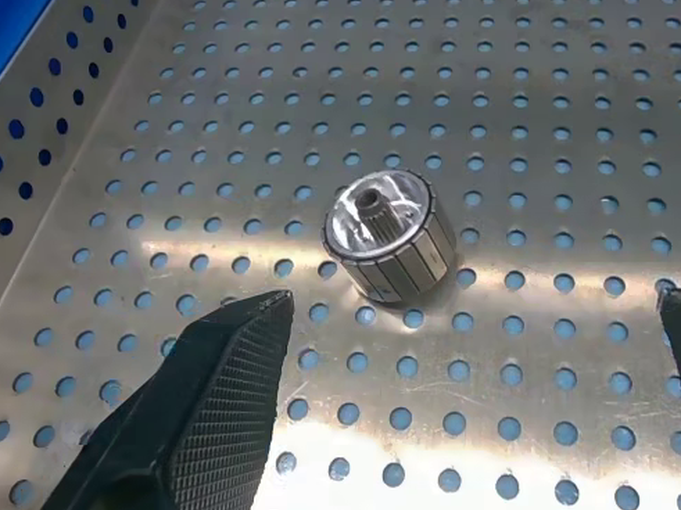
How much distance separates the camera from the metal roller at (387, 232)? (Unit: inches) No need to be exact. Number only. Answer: 7
